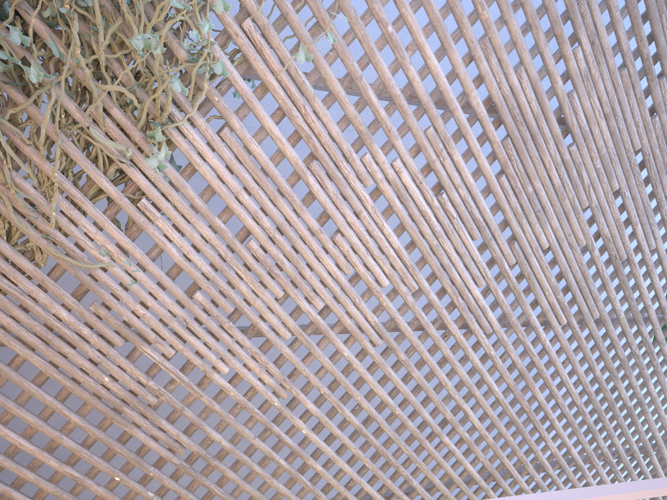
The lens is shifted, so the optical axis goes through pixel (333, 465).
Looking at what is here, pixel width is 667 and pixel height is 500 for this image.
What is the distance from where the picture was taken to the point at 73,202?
152 cm

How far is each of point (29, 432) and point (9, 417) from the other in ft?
0.24

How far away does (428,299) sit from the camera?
2.08 metres

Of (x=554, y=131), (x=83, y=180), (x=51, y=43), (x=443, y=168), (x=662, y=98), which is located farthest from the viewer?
(x=83, y=180)

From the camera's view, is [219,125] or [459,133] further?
[219,125]

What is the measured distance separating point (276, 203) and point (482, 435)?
1.35 metres

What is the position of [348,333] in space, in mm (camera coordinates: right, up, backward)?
(60, 518, -2094)

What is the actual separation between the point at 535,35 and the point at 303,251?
43.3 inches

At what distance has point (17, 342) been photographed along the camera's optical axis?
1550mm

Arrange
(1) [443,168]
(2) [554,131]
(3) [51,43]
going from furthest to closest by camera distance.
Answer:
1. (2) [554,131]
2. (1) [443,168]
3. (3) [51,43]

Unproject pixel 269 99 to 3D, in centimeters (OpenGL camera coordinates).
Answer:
(-32, 186, -272)

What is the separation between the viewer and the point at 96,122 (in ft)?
4.71

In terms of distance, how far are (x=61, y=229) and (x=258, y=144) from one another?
0.63 meters

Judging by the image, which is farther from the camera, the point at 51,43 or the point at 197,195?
the point at 197,195

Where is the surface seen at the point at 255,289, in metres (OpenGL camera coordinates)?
(-0.26, 0.58, -1.77)

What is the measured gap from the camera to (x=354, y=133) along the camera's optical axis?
9.52 ft

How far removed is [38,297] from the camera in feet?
5.00

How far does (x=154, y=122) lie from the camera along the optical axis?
1.45 meters

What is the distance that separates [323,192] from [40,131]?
0.81 metres

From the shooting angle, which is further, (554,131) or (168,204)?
(554,131)

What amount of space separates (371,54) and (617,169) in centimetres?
118

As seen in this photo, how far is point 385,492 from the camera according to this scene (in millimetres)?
2439

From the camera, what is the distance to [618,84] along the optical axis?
2037 mm
